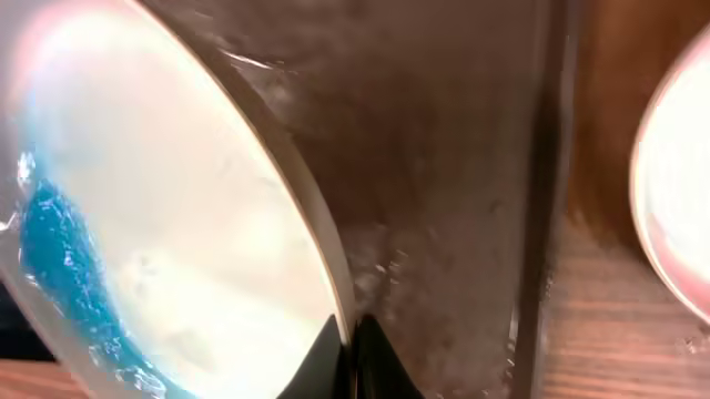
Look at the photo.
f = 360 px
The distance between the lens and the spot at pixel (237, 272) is 11 cm.
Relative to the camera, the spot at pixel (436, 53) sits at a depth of 20 cm.
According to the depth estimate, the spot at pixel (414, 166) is 21 cm from the camera.
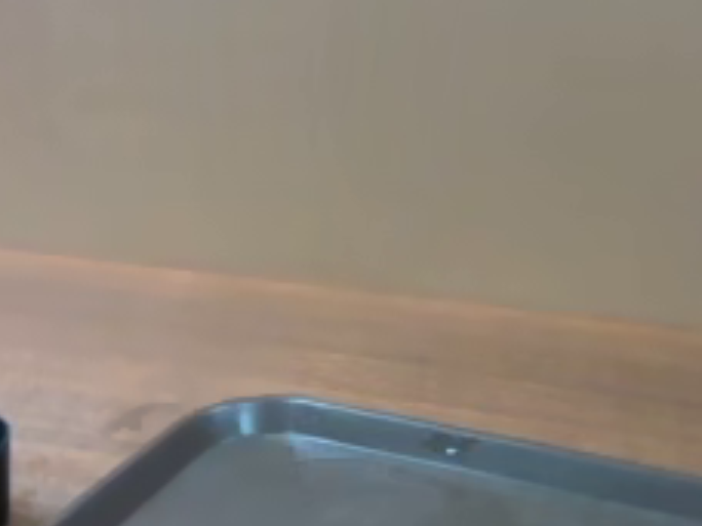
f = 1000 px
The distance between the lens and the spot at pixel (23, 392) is 56 cm.
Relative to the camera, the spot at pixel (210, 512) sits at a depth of 44 cm.
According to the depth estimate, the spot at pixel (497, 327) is 61 cm from the camera.
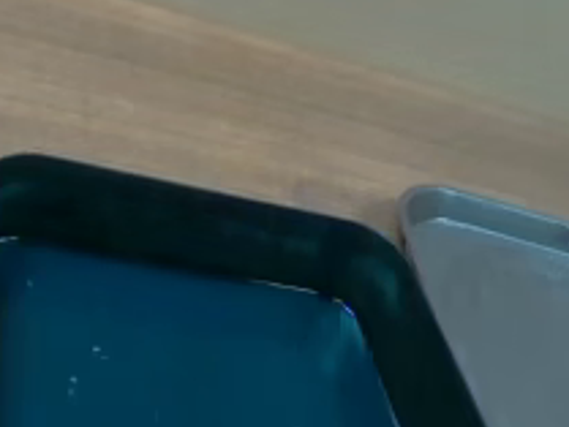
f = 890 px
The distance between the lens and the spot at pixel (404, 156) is 58 cm.
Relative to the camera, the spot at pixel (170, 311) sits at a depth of 37 cm.
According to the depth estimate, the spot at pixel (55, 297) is 35 cm from the camera.
